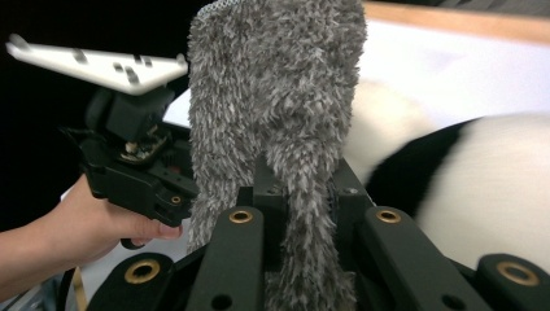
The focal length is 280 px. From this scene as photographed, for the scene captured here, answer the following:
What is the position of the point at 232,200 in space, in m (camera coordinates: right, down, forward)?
(-0.016, 0.018, 0.110)

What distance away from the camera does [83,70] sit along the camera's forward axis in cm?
15.3

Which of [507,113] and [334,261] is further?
[507,113]

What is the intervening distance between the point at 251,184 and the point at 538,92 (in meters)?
0.286

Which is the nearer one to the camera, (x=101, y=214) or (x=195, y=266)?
(x=195, y=266)

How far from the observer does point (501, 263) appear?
0.057 meters

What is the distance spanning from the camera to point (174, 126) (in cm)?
23.6

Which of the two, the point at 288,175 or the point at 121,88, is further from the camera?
the point at 121,88

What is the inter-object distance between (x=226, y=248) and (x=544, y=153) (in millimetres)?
268

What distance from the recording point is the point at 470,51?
0.302 m

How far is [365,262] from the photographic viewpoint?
7.2 centimetres

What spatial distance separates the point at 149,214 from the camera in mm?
188

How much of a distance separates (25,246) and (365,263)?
0.261 metres

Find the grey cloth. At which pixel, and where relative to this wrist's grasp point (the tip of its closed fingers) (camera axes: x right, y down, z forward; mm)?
[271,84], offset (-10, -30, -19)

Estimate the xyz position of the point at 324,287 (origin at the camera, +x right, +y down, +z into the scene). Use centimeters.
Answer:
(1.4, 3.7, 7.9)

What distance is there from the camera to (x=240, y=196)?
0.292ft

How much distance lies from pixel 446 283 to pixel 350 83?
0.064 metres

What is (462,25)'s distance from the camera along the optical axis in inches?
13.85
